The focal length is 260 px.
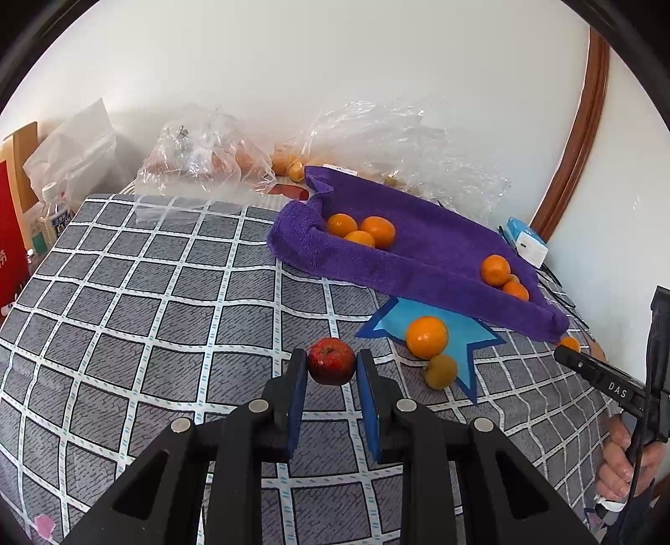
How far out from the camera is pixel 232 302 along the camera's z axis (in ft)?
0.566

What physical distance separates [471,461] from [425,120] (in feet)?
1.791

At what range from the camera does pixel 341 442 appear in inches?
4.85

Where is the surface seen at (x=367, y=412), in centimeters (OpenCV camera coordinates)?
(1.3, 4.3, 8.4)

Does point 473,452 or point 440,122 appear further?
point 440,122

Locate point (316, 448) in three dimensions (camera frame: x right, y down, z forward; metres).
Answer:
(-0.007, 0.083, 0.117)

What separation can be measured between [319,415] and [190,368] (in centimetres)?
7.9

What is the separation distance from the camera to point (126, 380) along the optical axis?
107 millimetres

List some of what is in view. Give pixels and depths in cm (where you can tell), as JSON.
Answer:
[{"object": "yellow-green fruit", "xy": [440, 370], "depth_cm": 15.9}, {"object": "towel", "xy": [435, 247], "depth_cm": 32.7}, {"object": "small red apple", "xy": [331, 361], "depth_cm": 11.1}, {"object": "bottle", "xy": [50, 218]}]

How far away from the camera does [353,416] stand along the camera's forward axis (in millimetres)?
137

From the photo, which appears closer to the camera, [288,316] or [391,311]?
[288,316]

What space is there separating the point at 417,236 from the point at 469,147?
32.5 cm

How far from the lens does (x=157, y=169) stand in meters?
0.228

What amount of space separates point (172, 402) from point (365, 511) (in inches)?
4.58

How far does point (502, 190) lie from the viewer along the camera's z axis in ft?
1.304

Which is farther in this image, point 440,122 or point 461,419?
point 440,122

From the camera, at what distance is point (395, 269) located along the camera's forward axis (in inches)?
8.46

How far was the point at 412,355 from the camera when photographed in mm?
183
